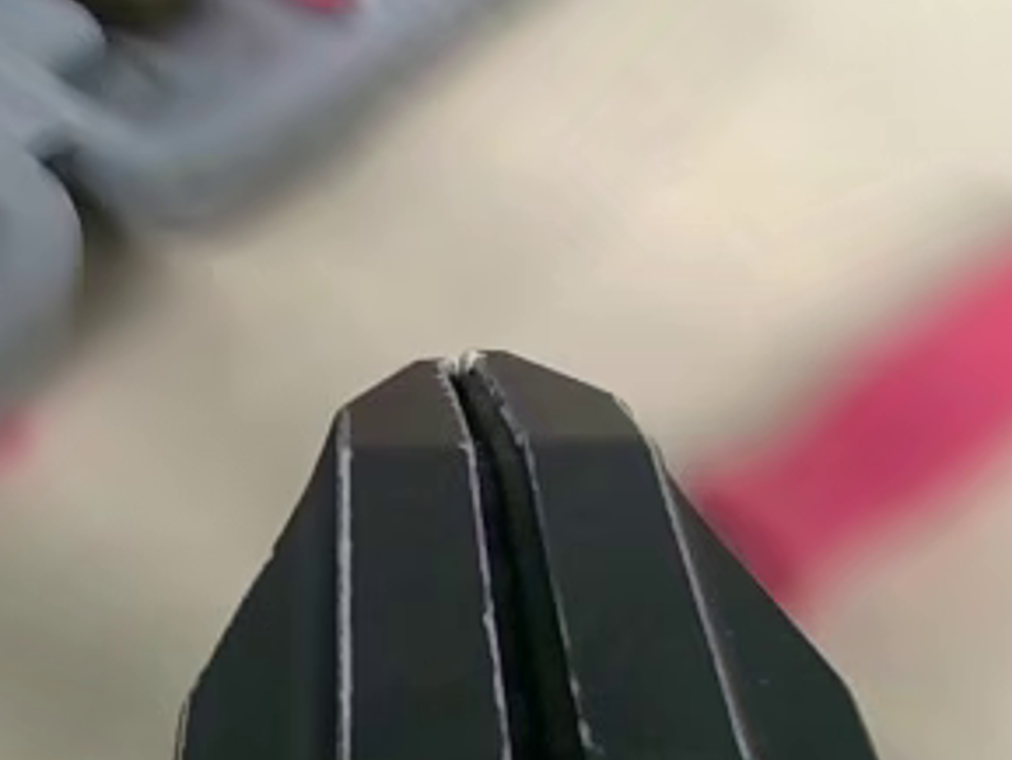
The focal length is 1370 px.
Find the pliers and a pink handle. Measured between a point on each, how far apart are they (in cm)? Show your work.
Pliers: pixel (491, 618), depth ≈ 6.5 cm
Pink handle: pixel (992, 358), depth ≈ 16.4 cm
Offset across the image ≈ 7.3 cm
Depth offset = 16.4 − 6.5 = 9.9 cm
Total distance = √(offset across the image² + depth offset²) = √(7.3² + 9.9²) = 12.3 cm
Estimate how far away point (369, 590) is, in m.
0.066
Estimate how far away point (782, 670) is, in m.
0.064
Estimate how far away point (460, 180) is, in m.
0.205
